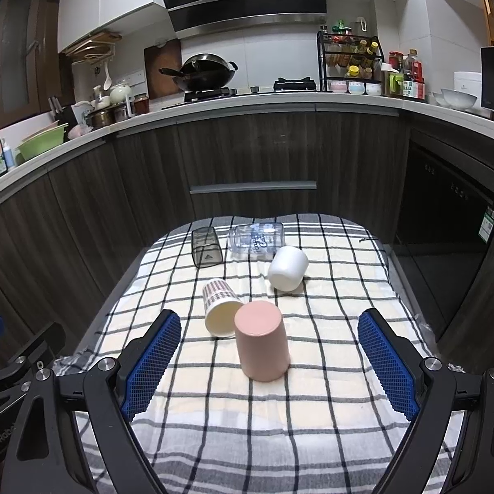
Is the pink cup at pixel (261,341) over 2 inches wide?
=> Yes.
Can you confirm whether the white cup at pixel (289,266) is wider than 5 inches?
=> No.
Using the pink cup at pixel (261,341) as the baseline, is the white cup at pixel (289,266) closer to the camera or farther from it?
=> Farther.
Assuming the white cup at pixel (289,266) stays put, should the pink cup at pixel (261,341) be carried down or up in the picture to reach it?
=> Up.
